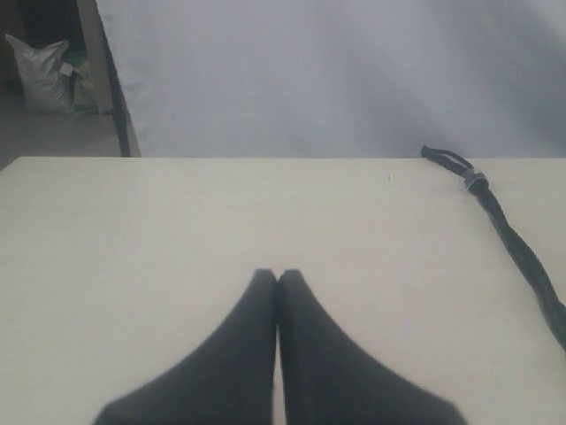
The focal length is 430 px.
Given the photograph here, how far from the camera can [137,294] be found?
415 millimetres

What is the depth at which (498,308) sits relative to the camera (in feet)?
1.308

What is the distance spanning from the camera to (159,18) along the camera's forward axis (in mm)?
867

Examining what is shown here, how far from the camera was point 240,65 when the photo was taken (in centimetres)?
90.7

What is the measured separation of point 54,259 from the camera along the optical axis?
1.518ft

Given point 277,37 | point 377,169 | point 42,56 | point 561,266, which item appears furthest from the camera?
point 42,56

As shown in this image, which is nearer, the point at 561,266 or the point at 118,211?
the point at 561,266

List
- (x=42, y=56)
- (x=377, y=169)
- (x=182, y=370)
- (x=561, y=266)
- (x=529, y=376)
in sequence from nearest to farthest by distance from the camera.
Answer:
(x=182, y=370)
(x=529, y=376)
(x=561, y=266)
(x=377, y=169)
(x=42, y=56)

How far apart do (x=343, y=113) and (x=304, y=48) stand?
0.530ft

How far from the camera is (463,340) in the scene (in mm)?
363

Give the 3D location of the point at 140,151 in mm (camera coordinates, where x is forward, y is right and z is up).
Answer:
(1001, -324, 93)

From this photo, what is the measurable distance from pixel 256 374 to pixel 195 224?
1.564ft

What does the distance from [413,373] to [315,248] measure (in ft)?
0.593

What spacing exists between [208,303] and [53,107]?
2851mm

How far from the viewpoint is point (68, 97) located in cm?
280.9

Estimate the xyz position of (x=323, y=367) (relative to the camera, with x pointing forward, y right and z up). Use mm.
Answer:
(69, 7, -28)

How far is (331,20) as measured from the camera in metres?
0.871

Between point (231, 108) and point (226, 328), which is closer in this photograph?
point (226, 328)

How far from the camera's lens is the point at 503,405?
30.9cm

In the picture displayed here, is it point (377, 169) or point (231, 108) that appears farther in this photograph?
point (231, 108)

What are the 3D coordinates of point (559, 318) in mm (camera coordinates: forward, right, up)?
(383, 242, -109)

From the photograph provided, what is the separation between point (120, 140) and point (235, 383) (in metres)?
0.998

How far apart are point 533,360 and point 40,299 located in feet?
1.400
